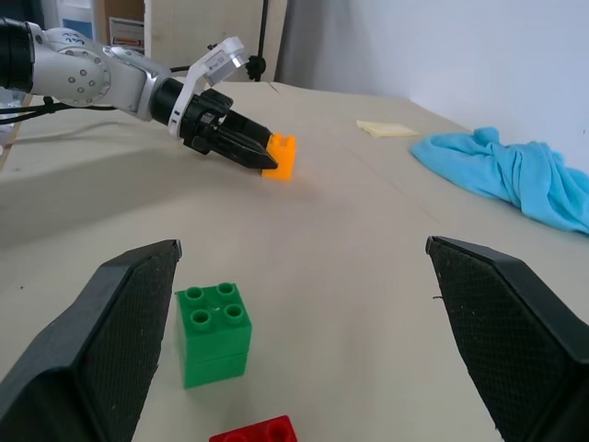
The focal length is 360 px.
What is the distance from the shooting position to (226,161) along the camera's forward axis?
40.6cm

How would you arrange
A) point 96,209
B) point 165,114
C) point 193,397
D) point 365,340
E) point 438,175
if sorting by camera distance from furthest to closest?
1. point 438,175
2. point 165,114
3. point 96,209
4. point 365,340
5. point 193,397

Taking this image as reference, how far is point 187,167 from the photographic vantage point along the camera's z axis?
1.240 ft

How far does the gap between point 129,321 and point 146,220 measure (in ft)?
0.775

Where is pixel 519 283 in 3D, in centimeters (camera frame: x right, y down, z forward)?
(4.5, 1.2, 7.0)

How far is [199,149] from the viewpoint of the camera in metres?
0.371

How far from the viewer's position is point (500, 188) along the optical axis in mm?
465

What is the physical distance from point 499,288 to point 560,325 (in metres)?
0.013

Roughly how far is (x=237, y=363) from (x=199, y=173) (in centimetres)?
22.9

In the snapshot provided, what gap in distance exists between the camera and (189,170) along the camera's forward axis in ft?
1.223

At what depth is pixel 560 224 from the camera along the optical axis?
422 millimetres

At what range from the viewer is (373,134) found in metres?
0.596

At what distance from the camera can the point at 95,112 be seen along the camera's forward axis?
1.502 feet

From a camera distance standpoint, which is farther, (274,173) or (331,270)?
(274,173)

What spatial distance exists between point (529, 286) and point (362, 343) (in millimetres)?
167

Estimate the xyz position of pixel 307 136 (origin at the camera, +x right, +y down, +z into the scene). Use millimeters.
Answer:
(29, -121, 529)

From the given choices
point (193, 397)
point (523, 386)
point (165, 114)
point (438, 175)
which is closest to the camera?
point (523, 386)

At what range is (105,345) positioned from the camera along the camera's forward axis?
0.061m

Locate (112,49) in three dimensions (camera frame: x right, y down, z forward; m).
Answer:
(-0.171, -0.166, 0.350)

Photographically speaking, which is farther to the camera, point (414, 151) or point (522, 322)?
point (414, 151)

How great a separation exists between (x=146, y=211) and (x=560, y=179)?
0.473m

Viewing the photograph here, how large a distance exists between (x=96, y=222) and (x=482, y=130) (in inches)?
23.27

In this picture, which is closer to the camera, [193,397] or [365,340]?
[193,397]
